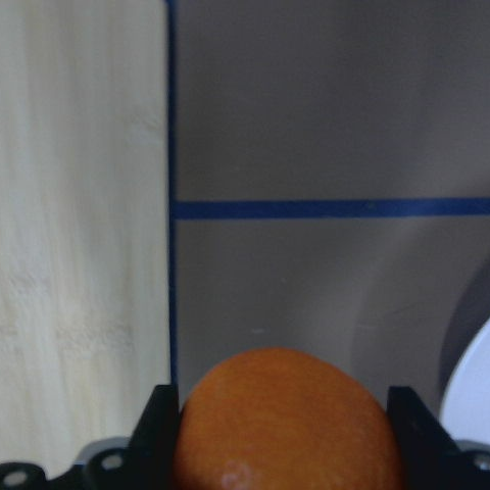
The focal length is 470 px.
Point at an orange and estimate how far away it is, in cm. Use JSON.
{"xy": [275, 418], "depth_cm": 11.6}
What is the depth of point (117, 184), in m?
0.22
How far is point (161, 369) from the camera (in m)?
0.27
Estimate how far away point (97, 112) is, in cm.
20.7
